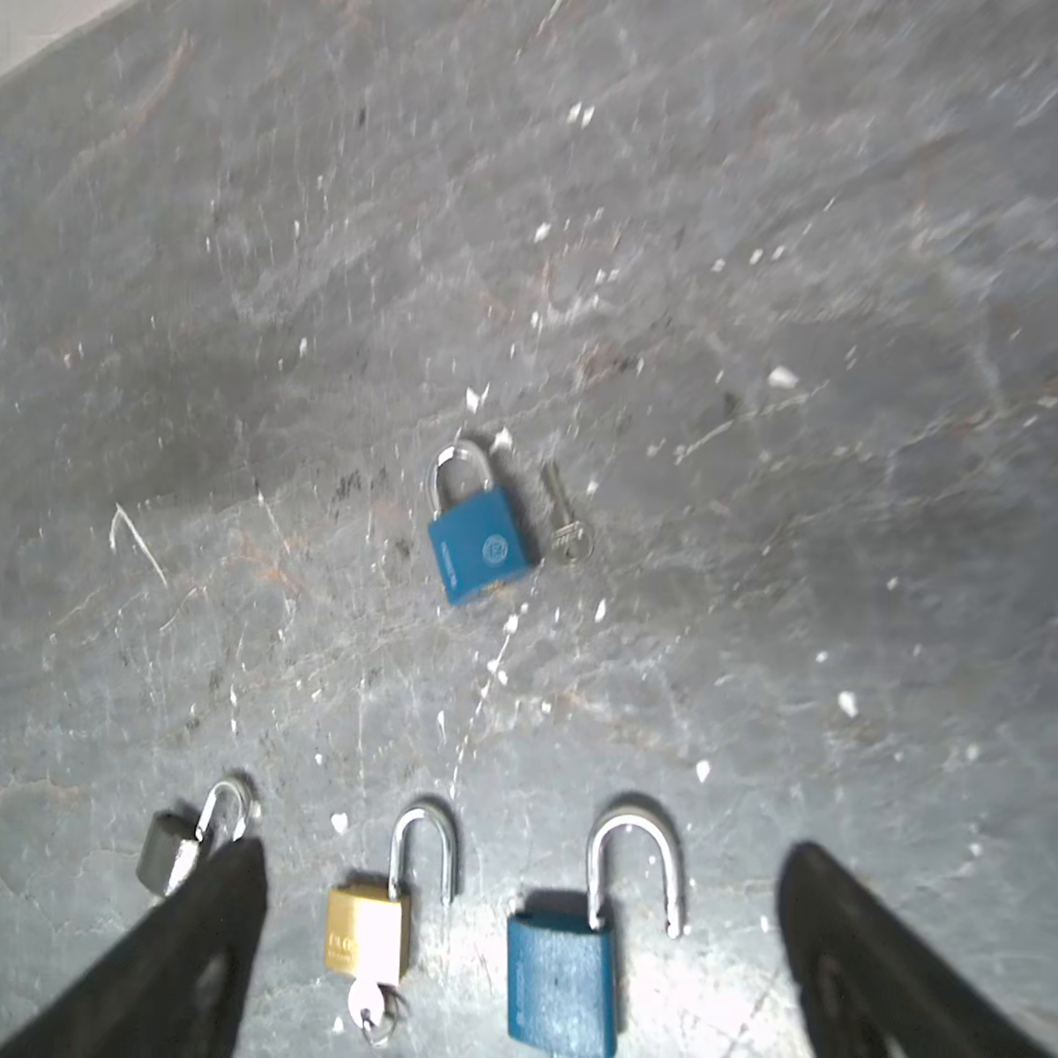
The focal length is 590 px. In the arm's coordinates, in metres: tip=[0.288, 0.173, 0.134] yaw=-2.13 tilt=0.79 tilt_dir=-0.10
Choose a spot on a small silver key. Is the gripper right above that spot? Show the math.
Small silver key: pixel (570, 534)
Going straight down, the gripper lands at: (667, 760)
Offset right in the image: about -0.032 m
Offset up in the image: about 0.078 m
Image right, in the arm's axes = (cos(yaw), sin(yaw)) = (cos(-2.13), sin(-2.13)) = (-0.531, -0.848)
Image up, in the arm's axes = (-sin(yaw), cos(yaw)) = (0.848, -0.531)
Move = offset right * image right + offset up * image up = -0.032 * (-0.531, -0.848) + 0.078 * (0.848, -0.531) = (0.083, -0.014) m
New position = tip + move = (0.288, 0.173) + (0.083, -0.014) = (0.371, 0.159) m
Distance to move = sqrt(0.083^2 + (-0.014)^2) = 0.084 m
Lined up (within 0.02 m)? 0.084 >= 0.02, so no
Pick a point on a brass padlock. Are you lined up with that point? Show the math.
Brass padlock: pixel (364, 909)
Going straight down, the gripper lands at: (667, 760)
Offset right in the image: about -0.120 m
Offset up in the image: about -0.056 m
Image right, in the arm's axes = (cos(yaw), sin(yaw)) = (cos(-2.13), sin(-2.13)) = (-0.531, -0.848)
Image up, in the arm's axes = (-sin(yaw), cos(yaw)) = (0.848, -0.531)
Move = offset right * image right + offset up * image up = -0.120 * (-0.531, -0.848) + (-0.056) * (0.848, -0.531) = (0.016, 0.131) m
New position = tip + move = (0.288, 0.173) + (0.016, 0.131) = (0.304, 0.304) m
Distance to move = sqrt(0.016^2 + 0.131^2) = 0.132 m
Lined up (within 0.02 m)? 0.132 >= 0.02, so no
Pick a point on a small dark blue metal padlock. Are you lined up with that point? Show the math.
Small dark blue metal padlock: pixel (476, 538)
Going straight down, the gripper lands at: (667, 760)
Offset right in the image: about -0.067 m
Offset up in the image: about 0.077 m
Image right, in the arm's axes = (cos(yaw), sin(yaw)) = (cos(-2.13), sin(-2.13)) = (-0.531, -0.848)
Image up, in the arm's axes = (-sin(yaw), cos(yaw)) = (0.848, -0.531)
Move = offset right * image right + offset up * image up = -0.067 * (-0.531, -0.848) + 0.077 * (0.848, -0.531) = (0.101, 0.016) m
New position = tip + move = (0.288, 0.173) + (0.101, 0.016) = (0.389, 0.189) m
Distance to move = sqrt(0.101^2 + 0.016^2) = 0.102 m
Lined up (within 0.02 m)? 0.102 >= 0.02, so no
